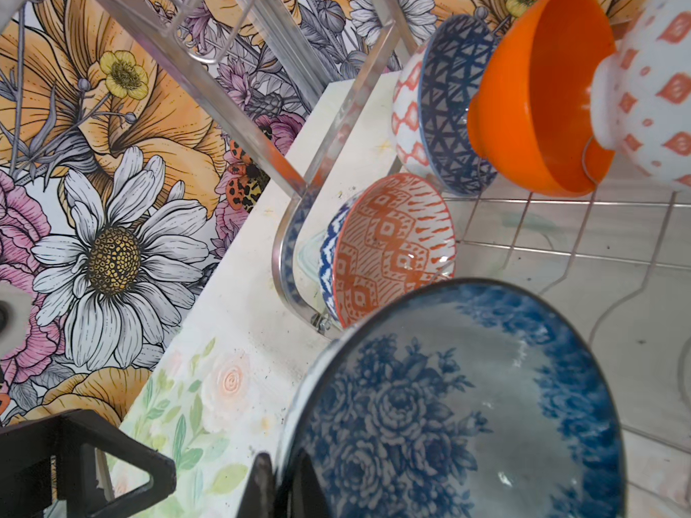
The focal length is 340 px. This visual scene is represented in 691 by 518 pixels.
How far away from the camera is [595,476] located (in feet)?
0.409

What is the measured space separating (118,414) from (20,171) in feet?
1.341

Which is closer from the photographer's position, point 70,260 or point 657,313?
point 657,313

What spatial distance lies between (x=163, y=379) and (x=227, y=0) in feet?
1.851

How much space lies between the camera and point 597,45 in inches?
10.07

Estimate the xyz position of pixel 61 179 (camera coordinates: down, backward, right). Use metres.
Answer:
(-0.104, -0.414, -0.394)

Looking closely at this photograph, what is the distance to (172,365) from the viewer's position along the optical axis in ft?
1.603

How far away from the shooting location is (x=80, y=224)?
1.449ft

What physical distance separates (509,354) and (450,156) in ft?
0.532

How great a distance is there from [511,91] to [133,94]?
19.10 inches

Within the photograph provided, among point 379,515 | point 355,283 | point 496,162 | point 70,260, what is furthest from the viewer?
point 70,260

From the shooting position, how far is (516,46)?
212 mm

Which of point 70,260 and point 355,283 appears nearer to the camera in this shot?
point 355,283

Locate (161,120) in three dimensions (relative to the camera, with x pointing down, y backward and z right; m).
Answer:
(-0.200, -0.493, -0.286)

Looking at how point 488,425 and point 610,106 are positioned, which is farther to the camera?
point 610,106

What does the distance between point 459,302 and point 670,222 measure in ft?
0.792

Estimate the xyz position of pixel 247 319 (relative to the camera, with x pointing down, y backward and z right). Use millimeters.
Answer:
(79, -448, -136)

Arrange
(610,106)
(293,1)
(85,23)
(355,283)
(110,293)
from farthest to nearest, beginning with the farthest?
(293,1), (110,293), (85,23), (355,283), (610,106)

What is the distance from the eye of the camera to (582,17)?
0.245 m

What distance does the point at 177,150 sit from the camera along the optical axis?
51.9 cm

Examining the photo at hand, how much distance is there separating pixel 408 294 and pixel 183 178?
543 millimetres

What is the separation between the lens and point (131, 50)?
0.444m

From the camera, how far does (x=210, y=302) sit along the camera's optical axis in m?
0.514
